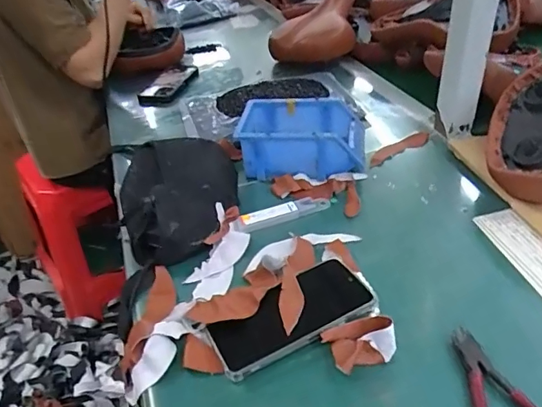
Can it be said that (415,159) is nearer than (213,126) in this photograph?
Yes

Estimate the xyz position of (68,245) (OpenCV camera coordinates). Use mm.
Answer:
(-618, 127, 1401)

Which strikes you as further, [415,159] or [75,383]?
[75,383]

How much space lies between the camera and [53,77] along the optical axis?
1.028 metres

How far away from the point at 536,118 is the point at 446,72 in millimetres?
146

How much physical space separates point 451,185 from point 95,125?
0.828m

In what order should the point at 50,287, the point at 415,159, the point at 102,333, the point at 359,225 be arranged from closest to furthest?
the point at 359,225
the point at 415,159
the point at 102,333
the point at 50,287

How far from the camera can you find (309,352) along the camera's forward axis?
0.447 meters

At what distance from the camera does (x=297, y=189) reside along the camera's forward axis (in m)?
0.655

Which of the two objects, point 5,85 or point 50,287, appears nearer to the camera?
point 5,85

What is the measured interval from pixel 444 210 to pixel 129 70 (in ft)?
2.806

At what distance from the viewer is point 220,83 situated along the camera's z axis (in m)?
1.005

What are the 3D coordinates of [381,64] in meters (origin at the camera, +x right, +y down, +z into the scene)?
(0.245, -0.310, 1.067)

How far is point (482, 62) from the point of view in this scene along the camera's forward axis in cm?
68.6

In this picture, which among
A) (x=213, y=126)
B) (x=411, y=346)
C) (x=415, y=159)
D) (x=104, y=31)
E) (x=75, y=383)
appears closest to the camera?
(x=411, y=346)

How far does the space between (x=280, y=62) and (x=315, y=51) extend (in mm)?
81

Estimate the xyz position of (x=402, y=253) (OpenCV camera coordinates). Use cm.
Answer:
(15.3, 5.9, 56.0)

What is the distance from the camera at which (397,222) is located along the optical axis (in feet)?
1.979

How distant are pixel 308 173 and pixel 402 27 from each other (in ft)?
1.617

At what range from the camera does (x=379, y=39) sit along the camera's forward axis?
100.1 cm

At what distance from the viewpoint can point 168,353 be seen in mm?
446

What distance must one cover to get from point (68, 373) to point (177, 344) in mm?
821

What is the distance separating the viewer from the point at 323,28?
106.2cm
